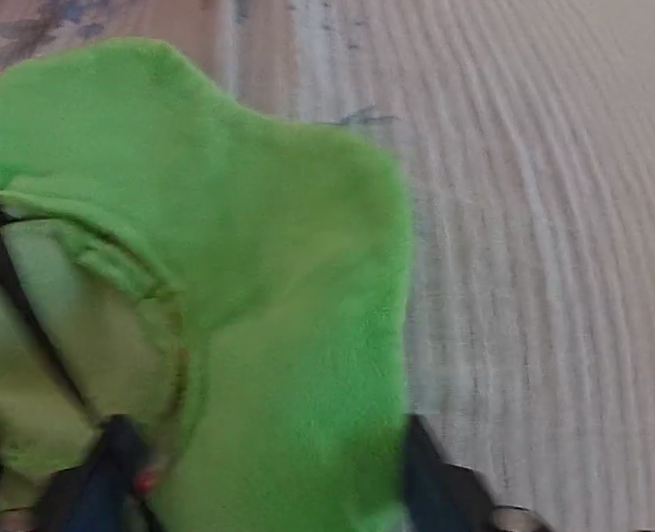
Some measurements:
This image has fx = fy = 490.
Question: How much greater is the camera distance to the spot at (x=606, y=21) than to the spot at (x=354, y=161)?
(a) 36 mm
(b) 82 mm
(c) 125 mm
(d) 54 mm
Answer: d

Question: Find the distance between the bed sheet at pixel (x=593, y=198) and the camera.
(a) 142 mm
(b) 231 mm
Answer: a

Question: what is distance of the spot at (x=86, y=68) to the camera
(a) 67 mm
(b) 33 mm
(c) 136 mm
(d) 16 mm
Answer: c

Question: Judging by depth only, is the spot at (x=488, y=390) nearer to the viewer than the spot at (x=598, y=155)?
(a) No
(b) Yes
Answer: b

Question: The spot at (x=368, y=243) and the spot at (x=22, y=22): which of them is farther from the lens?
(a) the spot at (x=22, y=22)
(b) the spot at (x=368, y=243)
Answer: a

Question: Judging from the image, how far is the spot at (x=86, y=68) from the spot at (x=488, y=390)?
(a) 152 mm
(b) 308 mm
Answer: a

